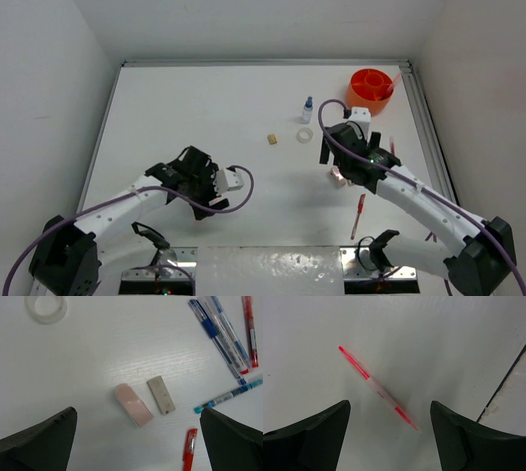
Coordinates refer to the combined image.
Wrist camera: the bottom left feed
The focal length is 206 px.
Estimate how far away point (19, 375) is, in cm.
27.9
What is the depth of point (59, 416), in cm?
12.0
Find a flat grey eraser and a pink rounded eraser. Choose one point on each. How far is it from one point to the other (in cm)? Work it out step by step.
Flat grey eraser: at (161, 394), depth ~ 28.5 cm
Pink rounded eraser: at (134, 404), depth ~ 25.9 cm
Gap across the image ~ 3.8 cm
Depth gap = 28.5 - 25.9 = 2.6 cm
Straight-line distance = sqrt(gap across the image**2 + depth gap**2) = sqrt(3.8**2 + 2.6**2) = 4.6 cm
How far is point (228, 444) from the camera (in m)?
0.102
